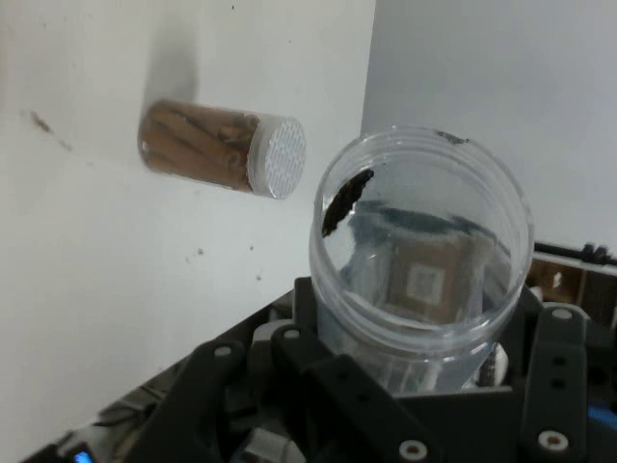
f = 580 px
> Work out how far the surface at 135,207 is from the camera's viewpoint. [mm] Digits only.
483
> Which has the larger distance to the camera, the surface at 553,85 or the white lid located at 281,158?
surface at 553,85
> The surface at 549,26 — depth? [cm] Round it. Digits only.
102
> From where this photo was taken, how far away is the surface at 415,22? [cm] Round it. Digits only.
111
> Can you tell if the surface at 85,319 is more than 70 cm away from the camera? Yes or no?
no
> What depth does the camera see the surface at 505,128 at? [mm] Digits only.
1111
